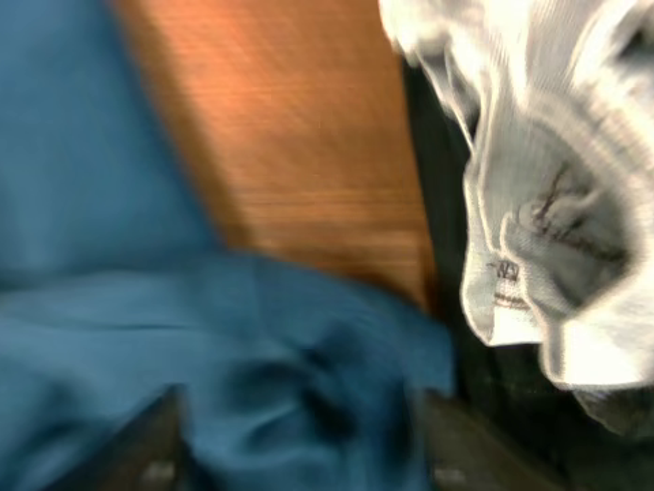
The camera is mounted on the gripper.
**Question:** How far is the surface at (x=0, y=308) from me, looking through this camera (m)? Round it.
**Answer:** 0.15m

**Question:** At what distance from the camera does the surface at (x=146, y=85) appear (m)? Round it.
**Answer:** 0.16m

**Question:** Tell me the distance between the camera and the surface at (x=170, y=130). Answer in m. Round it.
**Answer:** 0.16m

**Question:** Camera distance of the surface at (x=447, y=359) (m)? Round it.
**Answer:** 0.15m

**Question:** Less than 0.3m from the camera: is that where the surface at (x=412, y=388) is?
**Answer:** Yes

